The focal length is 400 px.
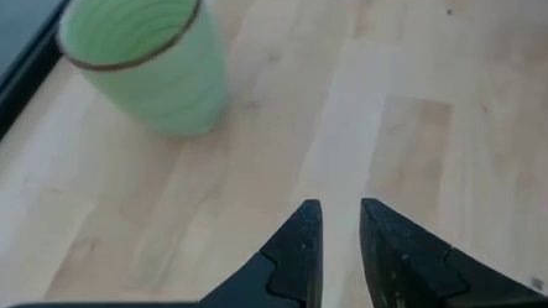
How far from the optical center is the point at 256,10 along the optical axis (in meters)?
0.366

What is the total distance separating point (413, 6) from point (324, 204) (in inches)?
7.66

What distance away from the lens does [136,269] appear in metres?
0.271

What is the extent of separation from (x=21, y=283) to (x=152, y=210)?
3.81 inches

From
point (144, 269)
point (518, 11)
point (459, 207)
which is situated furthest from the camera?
point (518, 11)

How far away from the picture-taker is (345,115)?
0.296 meters

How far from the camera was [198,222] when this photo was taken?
10.96 inches

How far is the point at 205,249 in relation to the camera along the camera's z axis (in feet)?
0.880

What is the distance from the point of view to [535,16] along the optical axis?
0.306 metres

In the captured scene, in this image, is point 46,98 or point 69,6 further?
point 46,98

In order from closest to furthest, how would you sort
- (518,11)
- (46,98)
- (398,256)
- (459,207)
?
(398,256) < (459,207) < (518,11) < (46,98)

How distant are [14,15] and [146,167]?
199.3 cm

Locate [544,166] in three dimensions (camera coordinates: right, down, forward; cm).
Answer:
(17.8, 0.8, 25.0)

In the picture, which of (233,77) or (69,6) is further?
(233,77)

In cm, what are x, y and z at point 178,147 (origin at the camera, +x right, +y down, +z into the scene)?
(-7.2, -0.5, 31.0)

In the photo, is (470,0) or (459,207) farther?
(470,0)

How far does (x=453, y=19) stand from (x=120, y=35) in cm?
25.9

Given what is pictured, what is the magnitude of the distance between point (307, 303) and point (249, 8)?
0.345 metres

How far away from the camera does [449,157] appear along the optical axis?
0.266m

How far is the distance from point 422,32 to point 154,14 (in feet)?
0.685

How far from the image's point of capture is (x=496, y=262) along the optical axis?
0.230 metres

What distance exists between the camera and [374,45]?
12.70 inches

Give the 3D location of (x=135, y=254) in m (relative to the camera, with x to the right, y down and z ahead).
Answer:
(-0.092, 0.067, 0.276)
